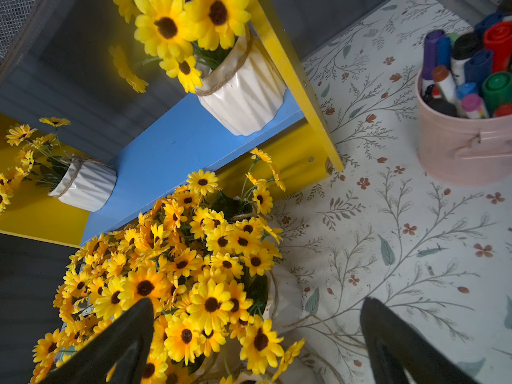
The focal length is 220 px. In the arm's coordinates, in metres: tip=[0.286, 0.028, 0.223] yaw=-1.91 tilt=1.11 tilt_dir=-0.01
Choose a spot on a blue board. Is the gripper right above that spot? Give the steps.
Blue board: at (185, 143)
Spot straight below the gripper: (362, 323)
Gap right in the picture: about -0.188 m
Gap up in the picture: about 0.234 m
Picture right, in the arm's axes = (cos(yaw), sin(yaw)) = (cos(-1.91), sin(-1.91)) = (-0.333, -0.943)
Picture up, in the arm's axes = (-sin(yaw), cos(yaw)) = (0.943, -0.333)
Move = gap right * picture right + gap up * picture up = -0.188 * (-0.333, -0.943) + 0.234 * (0.943, -0.333) = (0.283, 0.099) m
Goal = tip + move = (0.286, 0.028) + (0.283, 0.099) = (0.569, 0.127) m
Length of the move = sqrt(0.283^2 + 0.099^2) = 0.300 m
Lined up (within 0.02 m)? 0.300 >= 0.02, so no
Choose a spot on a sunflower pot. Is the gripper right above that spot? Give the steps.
Sunflower pot: at (241, 93)
Spot straight below the gripper: (362, 323)
Gap right in the picture: about -0.035 m
Gap up in the picture: about 0.185 m
Picture right, in the arm's axes = (cos(yaw), sin(yaw)) = (cos(-1.91), sin(-1.91)) = (-0.333, -0.943)
Picture up, in the arm's axes = (-sin(yaw), cos(yaw)) = (0.943, -0.333)
Move = gap right * picture right + gap up * picture up = -0.035 * (-0.333, -0.943) + 0.185 * (0.943, -0.333) = (0.186, -0.029) m
Goal = tip + move = (0.286, 0.028) + (0.186, -0.029) = (0.472, -0.001) m
Length of the move = sqrt(0.186^2 + (-0.029)^2) = 0.188 m
Lined up (within 0.02 m)? 0.188 >= 0.02, so no
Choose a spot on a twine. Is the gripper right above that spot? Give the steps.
Twine: at (217, 87)
Spot straight below the gripper: (362, 323)
Gap right in the picture: about -0.051 m
Gap up in the picture: about 0.184 m
Picture right, in the arm's axes = (cos(yaw), sin(yaw)) = (cos(-1.91), sin(-1.91)) = (-0.333, -0.943)
Picture up, in the arm's axes = (-sin(yaw), cos(yaw)) = (0.943, -0.333)
Move = gap right * picture right + gap up * picture up = -0.051 * (-0.333, -0.943) + 0.184 * (0.943, -0.333) = (0.190, -0.013) m
Goal = tip + move = (0.286, 0.028) + (0.190, -0.013) = (0.476, 0.015) m
Length of the move = sqrt(0.190^2 + (-0.013)^2) = 0.190 m
Lined up (within 0.02 m)? 0.190 >= 0.02, so no
